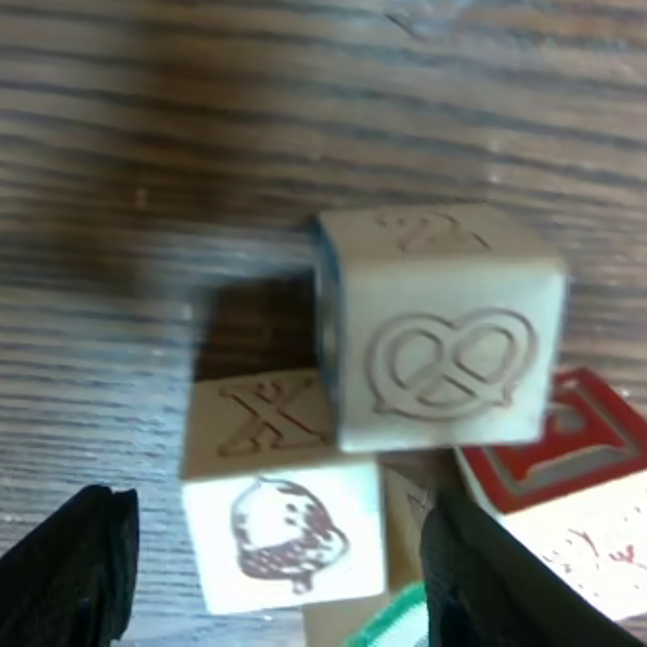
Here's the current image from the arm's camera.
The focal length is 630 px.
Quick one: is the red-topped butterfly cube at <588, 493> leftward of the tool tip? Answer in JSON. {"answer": false}
